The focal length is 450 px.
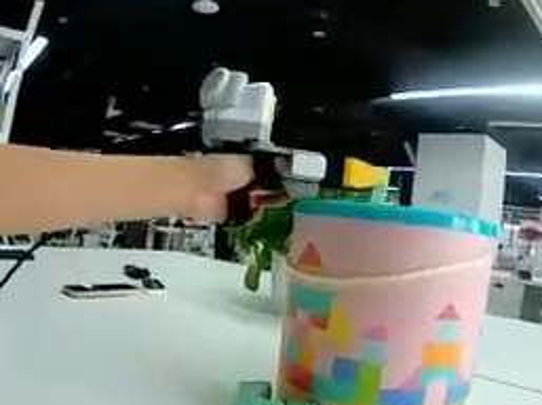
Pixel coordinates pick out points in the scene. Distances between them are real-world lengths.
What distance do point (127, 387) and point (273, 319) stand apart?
439mm

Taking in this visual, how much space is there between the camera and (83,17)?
3.698 meters

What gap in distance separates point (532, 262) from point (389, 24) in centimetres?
322.3

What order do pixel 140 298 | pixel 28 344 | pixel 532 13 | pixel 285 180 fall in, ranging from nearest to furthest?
1. pixel 285 180
2. pixel 28 344
3. pixel 140 298
4. pixel 532 13

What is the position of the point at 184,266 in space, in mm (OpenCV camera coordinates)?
(-298, 215, 1492)

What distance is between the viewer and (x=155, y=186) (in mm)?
388

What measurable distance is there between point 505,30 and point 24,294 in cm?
344.5

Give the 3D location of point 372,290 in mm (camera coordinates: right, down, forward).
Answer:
(79, 68, 336)

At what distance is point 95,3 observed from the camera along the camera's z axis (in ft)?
11.338

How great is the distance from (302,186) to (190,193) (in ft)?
0.347

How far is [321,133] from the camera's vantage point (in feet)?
16.789

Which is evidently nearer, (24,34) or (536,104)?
(24,34)

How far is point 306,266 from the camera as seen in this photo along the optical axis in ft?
1.248

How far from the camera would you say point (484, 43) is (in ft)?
10.392

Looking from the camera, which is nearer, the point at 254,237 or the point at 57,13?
the point at 254,237

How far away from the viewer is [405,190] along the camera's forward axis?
17.874 feet

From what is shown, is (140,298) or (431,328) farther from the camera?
(140,298)

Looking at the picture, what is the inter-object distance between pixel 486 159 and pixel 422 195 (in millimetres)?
917

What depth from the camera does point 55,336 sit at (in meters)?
0.542

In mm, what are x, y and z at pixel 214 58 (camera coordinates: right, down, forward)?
(-620, -1537, 4509)

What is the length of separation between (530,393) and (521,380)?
5.2 centimetres

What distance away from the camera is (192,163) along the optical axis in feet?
1.332

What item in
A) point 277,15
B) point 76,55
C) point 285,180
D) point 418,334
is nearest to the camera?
point 418,334
